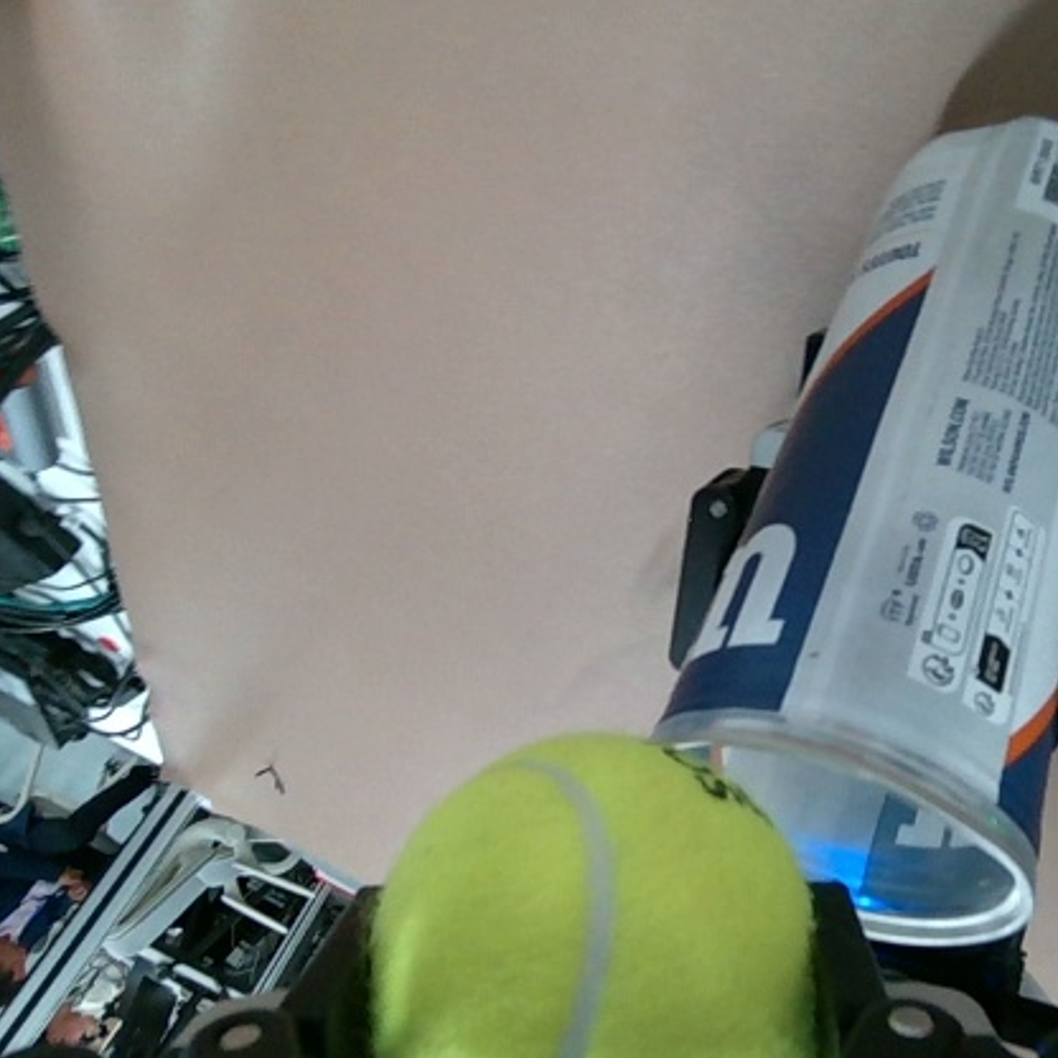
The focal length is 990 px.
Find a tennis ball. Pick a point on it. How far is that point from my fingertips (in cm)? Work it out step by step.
Where the fingertips would meet: pixel (602, 921), depth ≈ 16.4 cm
Tennis ball: pixel (596, 977), depth ≈ 11.0 cm
Ahead = object depth - fingertip depth = 11.0 - 16.4 = -5.4 cm
Right of the fingertips ≈ 0.3 cm
Down from the fingertips ≈ -1.3 cm
Straight-line distance = √(ahead² + right² + down²) = √((-5.4)² + 0.3² + (-1.3)²) = 5.6 cm
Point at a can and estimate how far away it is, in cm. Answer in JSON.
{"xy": [873, 667], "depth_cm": 17.2}
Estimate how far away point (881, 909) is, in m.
0.20
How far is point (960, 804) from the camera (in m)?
0.16
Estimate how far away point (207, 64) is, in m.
0.37
